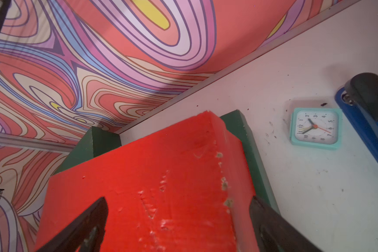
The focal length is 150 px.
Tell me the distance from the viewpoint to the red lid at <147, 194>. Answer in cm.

13.4

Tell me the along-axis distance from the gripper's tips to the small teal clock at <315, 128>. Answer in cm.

15.2

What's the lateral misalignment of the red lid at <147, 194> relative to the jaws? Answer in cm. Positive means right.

-3.0

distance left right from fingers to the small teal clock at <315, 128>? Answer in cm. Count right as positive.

+22.4

